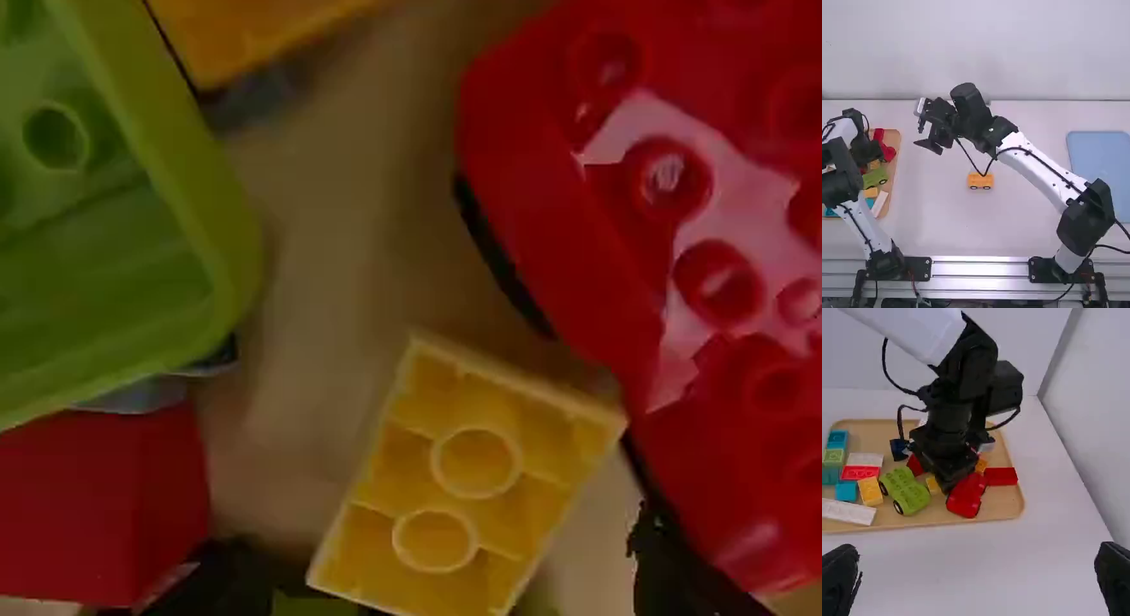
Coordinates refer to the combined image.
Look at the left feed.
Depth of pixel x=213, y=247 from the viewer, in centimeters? 6 centimeters
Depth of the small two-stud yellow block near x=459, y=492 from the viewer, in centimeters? 9 centimeters
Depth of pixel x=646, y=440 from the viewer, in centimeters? 9 centimeters
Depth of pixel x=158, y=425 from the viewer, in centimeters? 10 centimeters
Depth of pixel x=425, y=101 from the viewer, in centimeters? 10 centimeters
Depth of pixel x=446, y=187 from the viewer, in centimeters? 10 centimeters
